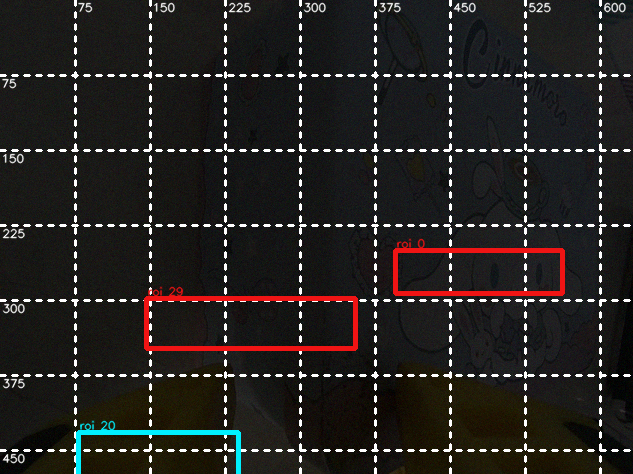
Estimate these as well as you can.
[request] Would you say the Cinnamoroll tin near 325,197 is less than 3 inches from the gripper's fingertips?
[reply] yes
